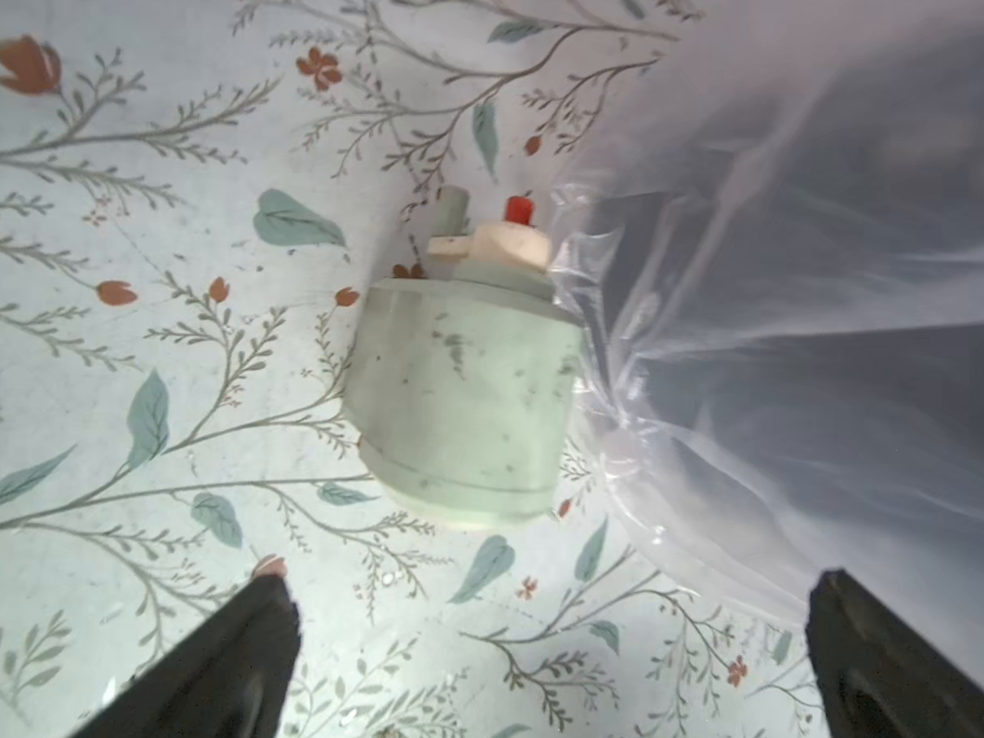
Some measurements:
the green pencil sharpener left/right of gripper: left
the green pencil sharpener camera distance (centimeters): 14.6
